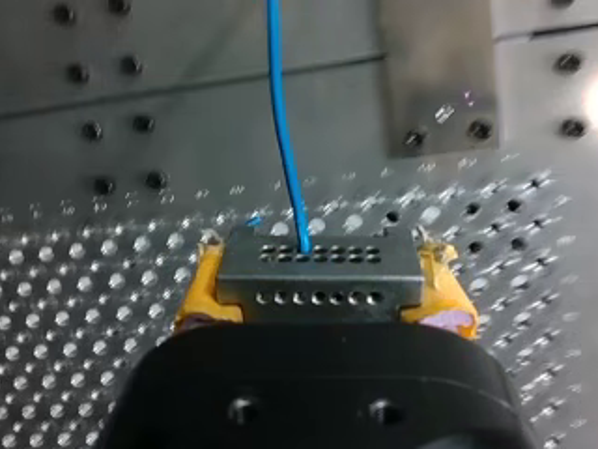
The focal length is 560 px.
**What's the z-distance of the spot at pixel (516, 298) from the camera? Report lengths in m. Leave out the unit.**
0.284

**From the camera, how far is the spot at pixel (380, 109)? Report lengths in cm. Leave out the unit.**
27.8

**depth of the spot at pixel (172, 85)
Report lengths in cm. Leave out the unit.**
29.6

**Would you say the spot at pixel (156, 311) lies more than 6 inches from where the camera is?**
yes

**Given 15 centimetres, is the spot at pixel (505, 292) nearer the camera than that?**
no

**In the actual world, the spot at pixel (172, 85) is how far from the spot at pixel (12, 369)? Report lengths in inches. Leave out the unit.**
8.1

